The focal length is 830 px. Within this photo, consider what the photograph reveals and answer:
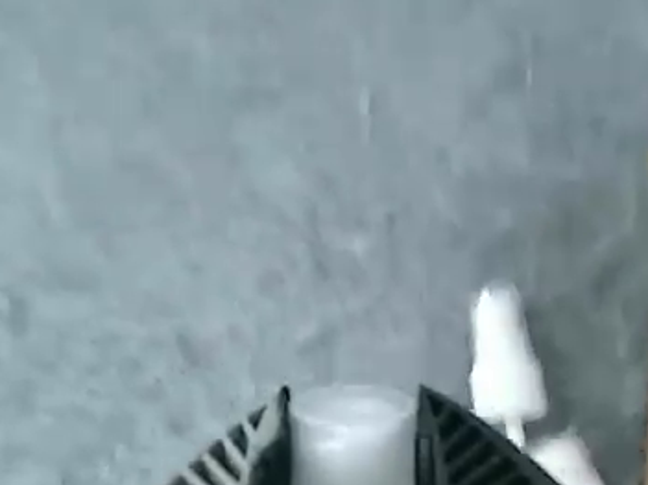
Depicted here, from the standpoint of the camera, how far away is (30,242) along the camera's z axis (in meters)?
0.299

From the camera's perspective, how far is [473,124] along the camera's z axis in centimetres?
29.4

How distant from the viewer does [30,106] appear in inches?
12.56

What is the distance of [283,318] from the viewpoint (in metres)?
0.279

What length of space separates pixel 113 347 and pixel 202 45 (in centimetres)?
11.5

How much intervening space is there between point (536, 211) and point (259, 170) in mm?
97

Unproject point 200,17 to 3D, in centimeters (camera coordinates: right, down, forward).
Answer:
(-4.5, -8.2, 32.3)

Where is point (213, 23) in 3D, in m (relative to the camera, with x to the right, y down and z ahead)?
(-0.040, -0.080, 0.321)

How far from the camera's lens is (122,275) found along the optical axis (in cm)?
29.2

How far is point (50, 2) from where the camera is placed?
0.334 m

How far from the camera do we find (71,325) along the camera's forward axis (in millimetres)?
288

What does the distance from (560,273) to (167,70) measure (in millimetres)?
159

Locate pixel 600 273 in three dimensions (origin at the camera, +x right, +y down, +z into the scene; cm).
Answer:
(9.1, 1.0, 26.8)

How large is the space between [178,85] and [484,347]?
0.486ft

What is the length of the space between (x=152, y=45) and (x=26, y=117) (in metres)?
0.052

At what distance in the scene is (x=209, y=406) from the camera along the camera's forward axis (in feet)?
0.894

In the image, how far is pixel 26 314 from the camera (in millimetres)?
290

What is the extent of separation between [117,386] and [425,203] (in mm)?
120
